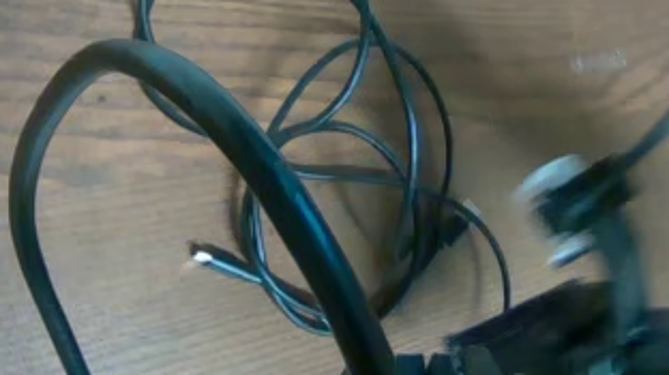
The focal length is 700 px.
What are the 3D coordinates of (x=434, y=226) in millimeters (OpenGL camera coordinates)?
(63, -24, -433)

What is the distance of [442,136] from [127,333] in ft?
0.74

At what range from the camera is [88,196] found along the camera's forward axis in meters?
0.33

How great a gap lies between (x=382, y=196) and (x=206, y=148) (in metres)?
0.11

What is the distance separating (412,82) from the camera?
1.462 feet

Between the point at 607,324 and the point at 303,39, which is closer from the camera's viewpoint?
the point at 607,324

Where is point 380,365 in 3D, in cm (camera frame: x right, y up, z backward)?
(0.5, -1.9, -7.5)

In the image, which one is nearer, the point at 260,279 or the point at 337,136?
the point at 260,279

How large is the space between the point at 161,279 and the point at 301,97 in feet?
0.41

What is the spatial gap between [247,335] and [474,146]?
202mm

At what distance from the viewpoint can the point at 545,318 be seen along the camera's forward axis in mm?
281

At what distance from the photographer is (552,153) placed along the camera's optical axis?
0.51 m

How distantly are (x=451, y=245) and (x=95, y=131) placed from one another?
21.9 cm

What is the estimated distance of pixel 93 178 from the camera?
13.02 inches

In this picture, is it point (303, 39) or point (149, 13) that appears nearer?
point (149, 13)

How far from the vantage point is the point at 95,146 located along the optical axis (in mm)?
334

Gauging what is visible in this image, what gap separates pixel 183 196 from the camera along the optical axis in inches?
13.85

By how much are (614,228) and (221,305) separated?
189 mm

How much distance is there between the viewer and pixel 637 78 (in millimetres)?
597

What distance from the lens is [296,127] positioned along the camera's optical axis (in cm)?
39.1

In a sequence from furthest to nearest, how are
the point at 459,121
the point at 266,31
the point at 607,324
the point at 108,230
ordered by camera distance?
the point at 459,121 > the point at 266,31 > the point at 108,230 > the point at 607,324

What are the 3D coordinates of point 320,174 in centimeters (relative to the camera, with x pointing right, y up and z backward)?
(-0.6, 0.8, -39.5)

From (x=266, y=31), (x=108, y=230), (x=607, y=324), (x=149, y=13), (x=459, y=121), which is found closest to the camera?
(x=607, y=324)
